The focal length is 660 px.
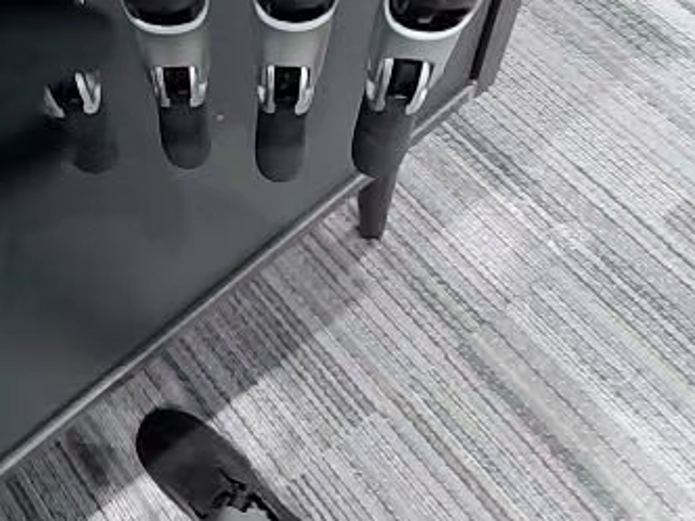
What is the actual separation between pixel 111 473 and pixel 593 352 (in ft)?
1.429

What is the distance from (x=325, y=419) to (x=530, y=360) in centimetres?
18.2

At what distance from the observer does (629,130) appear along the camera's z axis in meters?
0.675

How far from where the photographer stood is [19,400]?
0.997ft

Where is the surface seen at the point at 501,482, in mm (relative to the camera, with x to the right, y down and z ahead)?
(125, 185, 568)

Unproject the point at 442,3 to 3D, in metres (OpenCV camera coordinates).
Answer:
(0.012, -0.035, 0.099)

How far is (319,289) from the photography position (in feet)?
2.049

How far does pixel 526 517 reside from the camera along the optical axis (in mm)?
559

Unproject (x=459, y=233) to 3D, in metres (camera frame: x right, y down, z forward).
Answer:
(0.100, -0.023, 0.642)

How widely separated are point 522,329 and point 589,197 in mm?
139

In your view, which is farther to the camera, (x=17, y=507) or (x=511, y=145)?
(x=511, y=145)

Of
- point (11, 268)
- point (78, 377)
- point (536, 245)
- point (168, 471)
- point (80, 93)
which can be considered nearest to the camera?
point (80, 93)

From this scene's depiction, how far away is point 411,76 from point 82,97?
73 millimetres

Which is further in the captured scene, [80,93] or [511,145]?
[511,145]

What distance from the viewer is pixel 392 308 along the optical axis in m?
0.617

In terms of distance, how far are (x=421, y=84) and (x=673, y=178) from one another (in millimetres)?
574

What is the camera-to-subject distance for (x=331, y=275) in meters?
0.629

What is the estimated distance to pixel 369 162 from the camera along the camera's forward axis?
18.7cm

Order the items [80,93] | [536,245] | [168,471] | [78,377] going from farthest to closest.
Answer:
1. [536,245]
2. [168,471]
3. [78,377]
4. [80,93]

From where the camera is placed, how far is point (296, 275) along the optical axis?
629mm

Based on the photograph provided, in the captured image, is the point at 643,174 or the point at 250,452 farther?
the point at 643,174

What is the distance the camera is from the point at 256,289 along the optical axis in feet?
2.055

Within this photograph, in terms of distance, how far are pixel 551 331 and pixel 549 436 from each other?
0.090m
